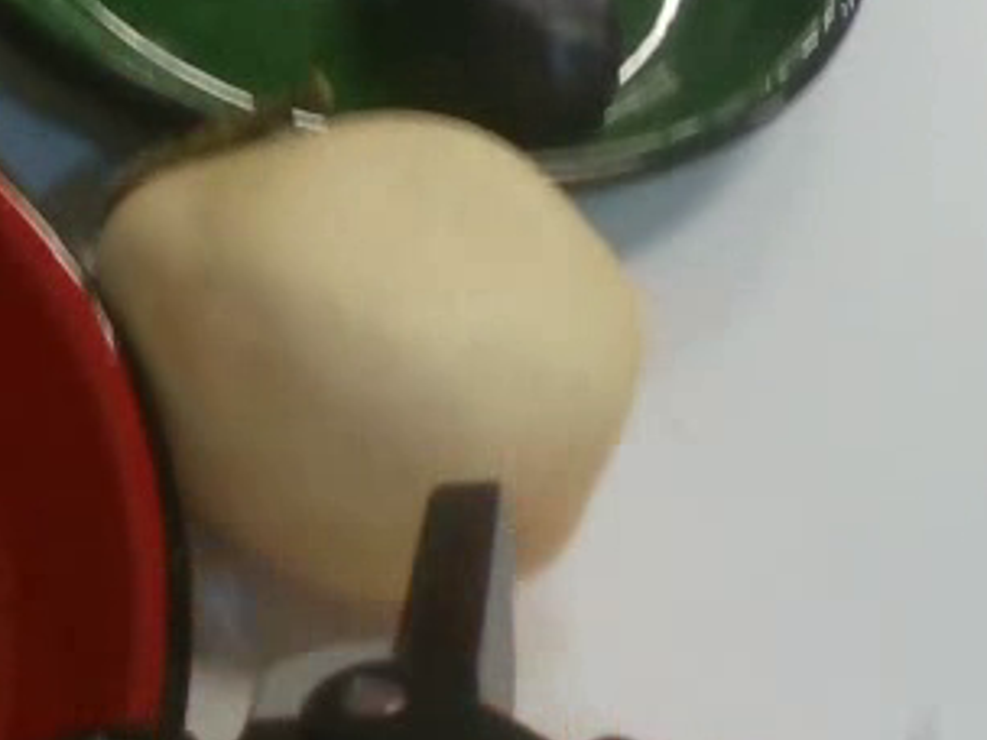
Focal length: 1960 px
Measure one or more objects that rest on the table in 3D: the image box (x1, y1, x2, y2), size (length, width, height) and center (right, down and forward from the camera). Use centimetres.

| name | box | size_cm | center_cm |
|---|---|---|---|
| pale yellow round vegetable | [94, 114, 643, 604] | [7.8, 6.6, 6.3] | [-2.2, 0.3, 32.0] |

